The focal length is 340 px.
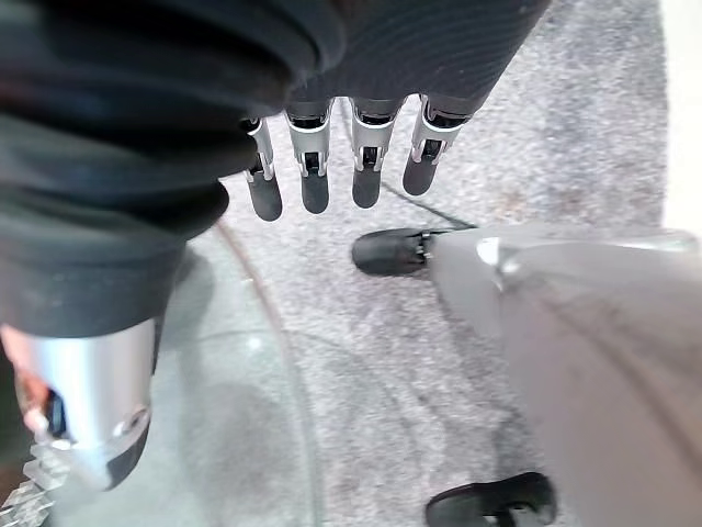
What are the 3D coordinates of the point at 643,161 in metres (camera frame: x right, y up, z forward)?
(0.455, 0.171, 0.500)

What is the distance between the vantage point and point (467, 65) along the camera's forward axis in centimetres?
7.3

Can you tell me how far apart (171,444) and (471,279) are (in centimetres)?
61.6

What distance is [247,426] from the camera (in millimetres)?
603

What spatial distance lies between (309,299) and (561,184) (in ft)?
1.39

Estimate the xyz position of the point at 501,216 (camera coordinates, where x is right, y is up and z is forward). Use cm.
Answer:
(26.0, 9.5, 53.0)

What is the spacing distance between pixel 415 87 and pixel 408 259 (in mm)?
456

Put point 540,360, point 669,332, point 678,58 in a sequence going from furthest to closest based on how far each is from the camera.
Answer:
point 678,58
point 540,360
point 669,332

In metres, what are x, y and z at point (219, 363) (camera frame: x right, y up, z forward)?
(-0.197, -0.148, 0.603)

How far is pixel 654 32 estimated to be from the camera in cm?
48.5

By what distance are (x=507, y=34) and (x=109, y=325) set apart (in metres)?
0.09

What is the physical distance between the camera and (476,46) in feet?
0.22

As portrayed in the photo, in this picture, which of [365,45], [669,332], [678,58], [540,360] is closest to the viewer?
[365,45]

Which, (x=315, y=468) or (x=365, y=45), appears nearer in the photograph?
(x=365, y=45)

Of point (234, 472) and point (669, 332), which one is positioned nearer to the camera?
point (669, 332)

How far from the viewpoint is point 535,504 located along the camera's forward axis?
1.621 ft

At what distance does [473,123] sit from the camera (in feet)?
1.72

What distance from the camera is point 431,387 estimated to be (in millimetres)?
564

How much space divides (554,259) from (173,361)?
2.011ft

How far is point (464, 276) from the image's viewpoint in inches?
10.74

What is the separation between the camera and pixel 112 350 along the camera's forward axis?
0.165ft

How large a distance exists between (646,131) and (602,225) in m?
0.15

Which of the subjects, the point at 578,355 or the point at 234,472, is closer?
the point at 578,355
